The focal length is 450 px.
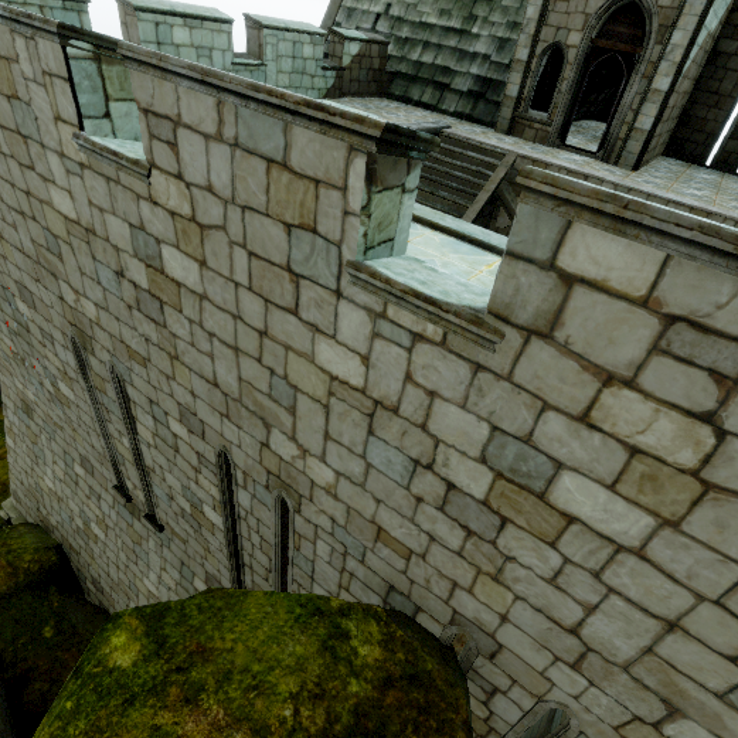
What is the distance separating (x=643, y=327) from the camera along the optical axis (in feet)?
6.69

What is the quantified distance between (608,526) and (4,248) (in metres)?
8.37

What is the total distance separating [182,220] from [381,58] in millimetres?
14534

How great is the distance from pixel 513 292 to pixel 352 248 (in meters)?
1.10

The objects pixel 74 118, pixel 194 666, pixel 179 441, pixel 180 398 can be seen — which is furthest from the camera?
pixel 179 441

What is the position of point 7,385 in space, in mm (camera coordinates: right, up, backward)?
(-8152, -374, -10939)

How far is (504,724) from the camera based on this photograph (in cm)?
436

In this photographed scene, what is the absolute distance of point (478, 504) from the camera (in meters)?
3.24

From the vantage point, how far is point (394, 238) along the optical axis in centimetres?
316

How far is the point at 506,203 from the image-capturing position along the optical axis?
38.7 ft

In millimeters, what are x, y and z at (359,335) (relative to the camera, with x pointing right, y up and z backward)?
(-59, 244, -3230)

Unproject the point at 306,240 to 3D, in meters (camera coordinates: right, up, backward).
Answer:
(-0.42, 0.89, -3.14)

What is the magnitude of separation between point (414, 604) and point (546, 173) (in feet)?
13.1

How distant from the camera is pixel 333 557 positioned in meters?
5.01

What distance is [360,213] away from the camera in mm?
2756

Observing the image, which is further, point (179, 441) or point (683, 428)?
point (179, 441)

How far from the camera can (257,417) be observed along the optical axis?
4.65m

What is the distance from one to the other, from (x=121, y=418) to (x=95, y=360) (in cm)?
98

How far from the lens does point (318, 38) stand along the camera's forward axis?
12.8 metres

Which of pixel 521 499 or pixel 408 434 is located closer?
pixel 521 499

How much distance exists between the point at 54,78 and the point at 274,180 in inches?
106

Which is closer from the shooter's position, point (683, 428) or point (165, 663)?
point (683, 428)

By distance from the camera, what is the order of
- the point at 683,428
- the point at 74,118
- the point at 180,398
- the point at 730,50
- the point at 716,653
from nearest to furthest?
the point at 683,428, the point at 716,653, the point at 74,118, the point at 180,398, the point at 730,50
